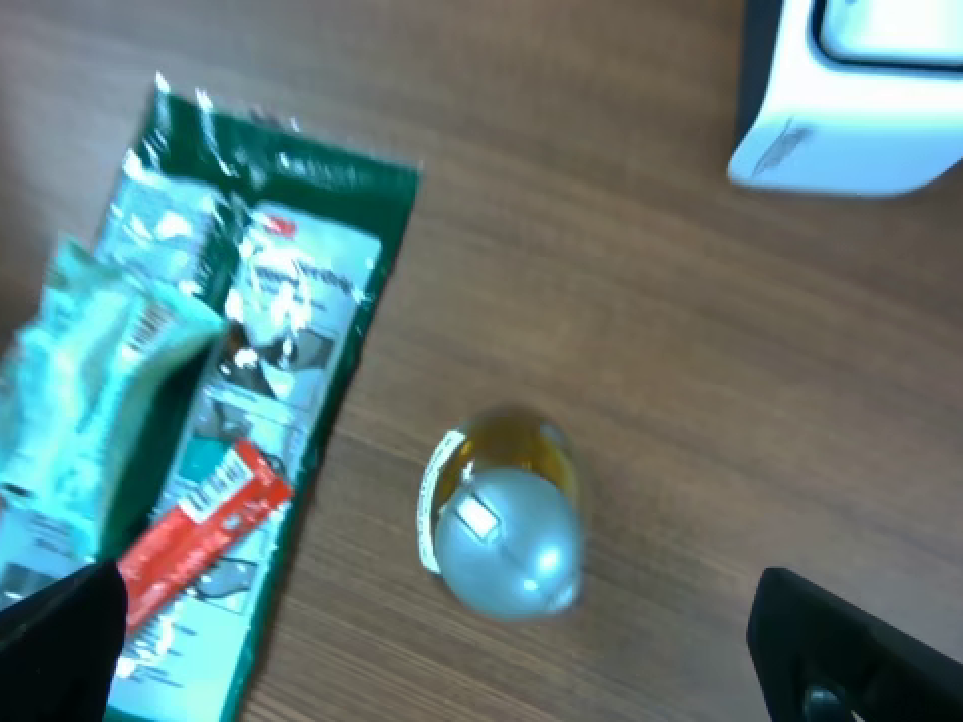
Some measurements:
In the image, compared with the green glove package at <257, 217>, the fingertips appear lower.
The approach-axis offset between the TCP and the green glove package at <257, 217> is 0.234 m.
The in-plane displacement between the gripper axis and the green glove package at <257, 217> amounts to 0.086 m to the left and 0.005 m up.
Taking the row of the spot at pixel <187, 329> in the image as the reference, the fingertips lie below it.
